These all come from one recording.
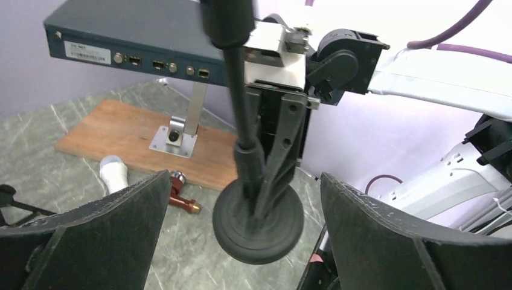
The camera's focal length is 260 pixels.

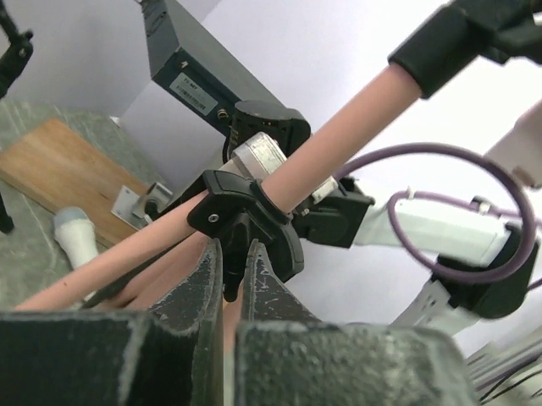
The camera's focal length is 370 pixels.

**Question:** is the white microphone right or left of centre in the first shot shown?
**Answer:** left

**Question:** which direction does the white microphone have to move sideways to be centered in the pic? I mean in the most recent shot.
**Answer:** right

